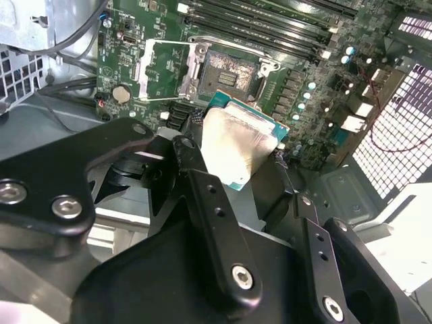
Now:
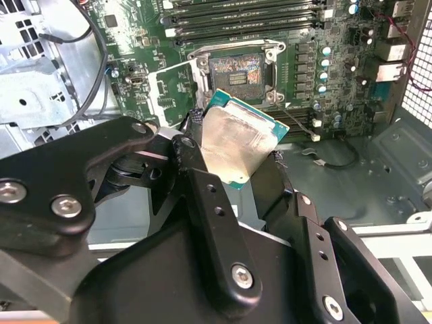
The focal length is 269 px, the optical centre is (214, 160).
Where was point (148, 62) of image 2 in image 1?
[147, 27]
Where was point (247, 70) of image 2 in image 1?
[238, 74]
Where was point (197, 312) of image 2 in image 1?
on the gripper
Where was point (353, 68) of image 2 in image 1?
[326, 109]
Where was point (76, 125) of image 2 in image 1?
[40, 59]
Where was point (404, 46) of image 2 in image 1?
[371, 107]
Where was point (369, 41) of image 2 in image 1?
[347, 92]
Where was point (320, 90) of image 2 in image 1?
[293, 117]
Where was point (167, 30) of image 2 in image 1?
[180, 4]
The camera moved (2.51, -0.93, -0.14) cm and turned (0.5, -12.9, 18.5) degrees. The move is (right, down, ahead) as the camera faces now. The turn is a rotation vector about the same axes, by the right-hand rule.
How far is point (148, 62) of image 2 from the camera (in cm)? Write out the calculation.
In image 1: (147, 27)
Lens distortion: small
Without the rotation = (147, 27) rotated by (-0.5, 12.9, -18.5) degrees = (172, 53)
Shift in x = 172 - 148 = 24 px
Pixels from centre = 172 - 214 = -42 px
Depth = (focal length * move right - pixels from centre * move ahead) / shift = (269 * 2.51 - (-42) * (-0.14)) / 24 = (675.19 - 5.88) / 24 = 669.31 / 24 = 27.9 cm
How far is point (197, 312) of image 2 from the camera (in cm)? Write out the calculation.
In image 1: it moves with the camera, so can't triangulate
Depth by eye: about 5.7 cm
